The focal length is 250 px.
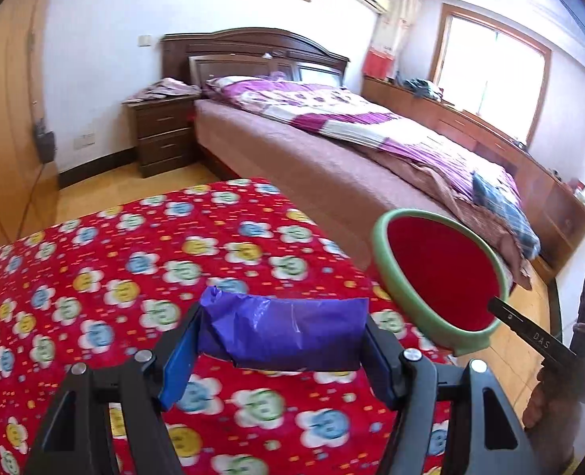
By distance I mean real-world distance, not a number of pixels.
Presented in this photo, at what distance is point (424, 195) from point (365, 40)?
2943mm

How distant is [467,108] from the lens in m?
2.260

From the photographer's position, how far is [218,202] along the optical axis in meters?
0.349

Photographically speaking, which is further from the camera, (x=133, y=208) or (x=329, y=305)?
(x=133, y=208)

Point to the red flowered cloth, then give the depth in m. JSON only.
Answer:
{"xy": [104, 265], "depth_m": 0.224}

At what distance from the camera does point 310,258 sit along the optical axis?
28.5 centimetres

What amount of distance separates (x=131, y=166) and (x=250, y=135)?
1.109 m

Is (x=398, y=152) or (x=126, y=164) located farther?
(x=126, y=164)

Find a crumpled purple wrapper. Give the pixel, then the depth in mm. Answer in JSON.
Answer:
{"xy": [284, 328], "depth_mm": 93}

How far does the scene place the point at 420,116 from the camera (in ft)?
8.033

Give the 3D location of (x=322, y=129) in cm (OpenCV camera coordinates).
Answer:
(13.8, -48.4, 102.1)

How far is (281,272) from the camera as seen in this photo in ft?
0.870

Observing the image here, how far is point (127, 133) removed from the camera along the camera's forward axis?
1389mm

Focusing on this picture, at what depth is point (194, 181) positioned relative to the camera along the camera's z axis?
1.442m

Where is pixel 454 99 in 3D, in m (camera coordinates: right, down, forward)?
(2.179, -1.835, 2.347)

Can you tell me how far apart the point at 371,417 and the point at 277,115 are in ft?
4.179

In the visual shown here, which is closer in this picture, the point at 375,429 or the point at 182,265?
the point at 375,429

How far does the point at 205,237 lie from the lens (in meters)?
0.290

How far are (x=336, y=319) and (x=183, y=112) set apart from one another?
65.74 inches

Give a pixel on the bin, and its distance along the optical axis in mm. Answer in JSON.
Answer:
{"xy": [439, 274], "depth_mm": 414}
